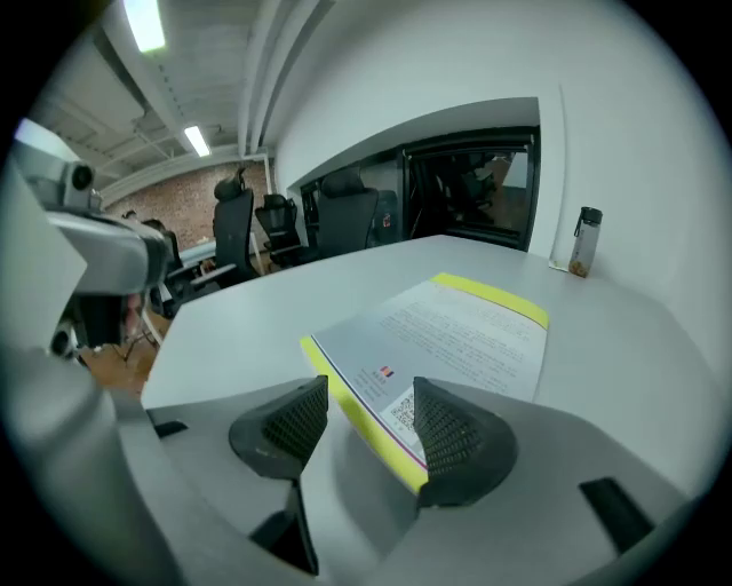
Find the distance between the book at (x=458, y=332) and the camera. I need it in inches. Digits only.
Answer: 6.5
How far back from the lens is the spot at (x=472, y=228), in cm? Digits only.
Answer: 101.0
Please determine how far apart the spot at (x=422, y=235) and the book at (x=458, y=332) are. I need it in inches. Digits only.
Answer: 54.6
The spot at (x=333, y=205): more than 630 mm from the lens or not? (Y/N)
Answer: Y.
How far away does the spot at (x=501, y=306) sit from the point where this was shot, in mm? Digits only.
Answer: 191
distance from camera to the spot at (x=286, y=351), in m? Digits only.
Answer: 0.176
